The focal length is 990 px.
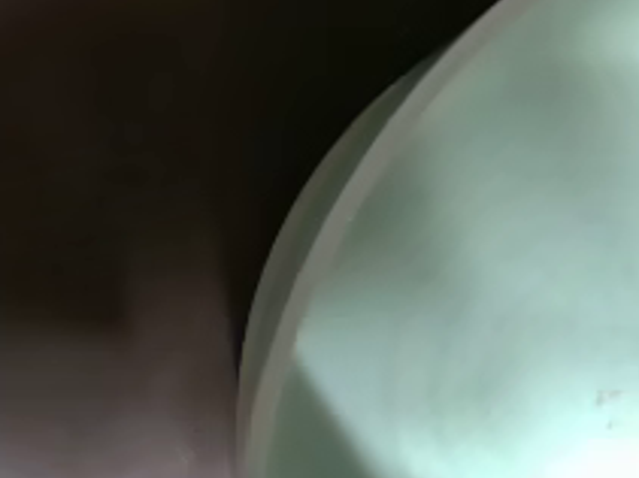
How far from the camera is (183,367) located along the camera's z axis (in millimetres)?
129

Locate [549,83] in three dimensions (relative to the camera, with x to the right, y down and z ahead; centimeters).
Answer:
(2.8, -1.9, 12.6)

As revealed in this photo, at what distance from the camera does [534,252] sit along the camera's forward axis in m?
0.133

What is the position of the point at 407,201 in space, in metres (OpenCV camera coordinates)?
(0.011, -0.005, 0.126)

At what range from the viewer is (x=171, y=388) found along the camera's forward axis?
0.424 ft

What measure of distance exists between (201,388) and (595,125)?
0.061 meters

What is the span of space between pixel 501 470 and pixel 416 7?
0.064m

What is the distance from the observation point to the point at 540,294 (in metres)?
0.135

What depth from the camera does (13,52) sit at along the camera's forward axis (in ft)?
0.386

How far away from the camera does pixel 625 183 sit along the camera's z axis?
0.133m

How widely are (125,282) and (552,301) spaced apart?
0.057m

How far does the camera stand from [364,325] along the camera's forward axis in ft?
0.423

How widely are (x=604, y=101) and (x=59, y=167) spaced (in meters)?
0.069

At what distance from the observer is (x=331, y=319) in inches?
5.01

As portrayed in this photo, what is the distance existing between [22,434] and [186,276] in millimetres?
30

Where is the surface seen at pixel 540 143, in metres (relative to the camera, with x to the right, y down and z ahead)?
(0.027, -0.012, 0.129)

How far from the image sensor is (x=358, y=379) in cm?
13.0

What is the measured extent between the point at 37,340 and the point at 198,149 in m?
0.032
